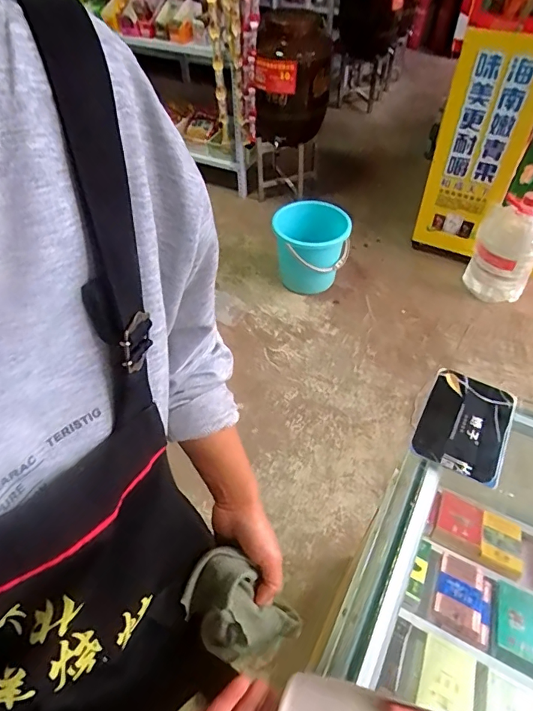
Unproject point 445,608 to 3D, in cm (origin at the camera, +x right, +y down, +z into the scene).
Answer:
(22.4, 31.6, 56.8)

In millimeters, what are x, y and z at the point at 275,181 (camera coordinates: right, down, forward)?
(45, -905, 2361)

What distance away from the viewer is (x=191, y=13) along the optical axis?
181.4cm

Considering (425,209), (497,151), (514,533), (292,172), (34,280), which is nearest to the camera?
(34,280)

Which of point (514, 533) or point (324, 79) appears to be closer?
point (514, 533)

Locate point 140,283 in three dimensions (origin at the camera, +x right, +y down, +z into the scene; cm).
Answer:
(-7.0, -4.0, 25.1)

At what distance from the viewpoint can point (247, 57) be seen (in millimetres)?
1724

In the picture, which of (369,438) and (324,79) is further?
(324,79)

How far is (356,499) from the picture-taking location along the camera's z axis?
1.406 metres

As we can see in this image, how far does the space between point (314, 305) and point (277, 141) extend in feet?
2.455

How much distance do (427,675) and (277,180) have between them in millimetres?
2218

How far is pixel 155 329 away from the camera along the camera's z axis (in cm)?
26.7

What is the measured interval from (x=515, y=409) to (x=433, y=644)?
29.8 centimetres

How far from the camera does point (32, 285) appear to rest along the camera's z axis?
0.197 metres

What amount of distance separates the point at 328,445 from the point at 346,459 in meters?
0.073

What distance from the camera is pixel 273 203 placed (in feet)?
7.675

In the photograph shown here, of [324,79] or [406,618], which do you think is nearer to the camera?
[406,618]

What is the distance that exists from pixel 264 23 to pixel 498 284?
1.377 meters

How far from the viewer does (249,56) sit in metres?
1.715

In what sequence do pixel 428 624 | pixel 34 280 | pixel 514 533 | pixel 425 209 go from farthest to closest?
pixel 425 209
pixel 514 533
pixel 428 624
pixel 34 280

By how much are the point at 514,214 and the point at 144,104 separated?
1878 millimetres

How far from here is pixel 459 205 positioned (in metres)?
1.912

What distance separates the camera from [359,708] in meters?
0.380
